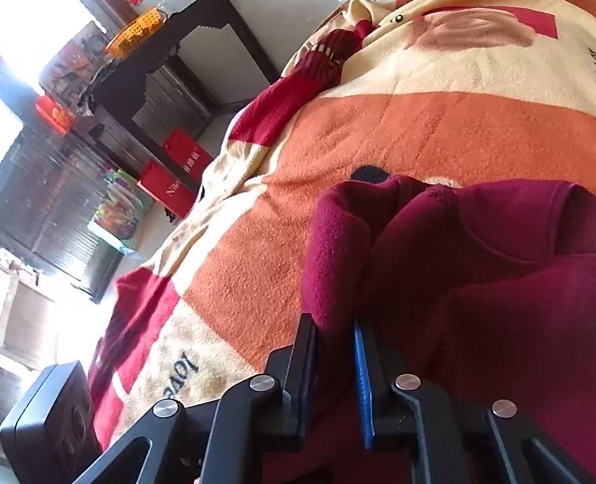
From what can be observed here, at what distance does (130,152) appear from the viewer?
1.828 m

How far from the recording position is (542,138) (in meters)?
0.138

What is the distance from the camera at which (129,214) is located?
1764mm

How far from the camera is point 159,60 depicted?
1.123 meters

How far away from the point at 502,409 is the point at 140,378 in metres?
0.311

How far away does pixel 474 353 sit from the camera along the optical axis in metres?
0.123

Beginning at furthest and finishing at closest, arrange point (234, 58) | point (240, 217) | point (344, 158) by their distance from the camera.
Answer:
point (234, 58) > point (240, 217) > point (344, 158)

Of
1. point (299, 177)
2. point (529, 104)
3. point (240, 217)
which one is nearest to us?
point (529, 104)

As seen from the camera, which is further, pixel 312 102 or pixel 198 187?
pixel 198 187

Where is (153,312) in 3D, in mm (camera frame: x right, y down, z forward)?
(-161, 76, 315)

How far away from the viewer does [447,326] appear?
0.415ft

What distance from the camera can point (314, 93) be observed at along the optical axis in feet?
0.992

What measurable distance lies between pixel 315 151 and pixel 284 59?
1.550 m

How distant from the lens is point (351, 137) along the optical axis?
237mm

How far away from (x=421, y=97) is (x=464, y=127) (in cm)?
5.0

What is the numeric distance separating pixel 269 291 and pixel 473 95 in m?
0.209

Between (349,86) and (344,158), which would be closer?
(344,158)

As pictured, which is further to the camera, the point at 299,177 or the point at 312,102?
the point at 312,102

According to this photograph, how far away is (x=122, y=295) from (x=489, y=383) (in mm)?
385

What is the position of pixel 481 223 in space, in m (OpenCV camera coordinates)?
(0.084, -0.009, 0.128)

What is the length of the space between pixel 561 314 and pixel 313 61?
0.322 metres

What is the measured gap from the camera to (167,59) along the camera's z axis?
181.2cm

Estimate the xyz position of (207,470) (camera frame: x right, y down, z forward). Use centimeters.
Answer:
(-2.1, 4.8, 5.1)
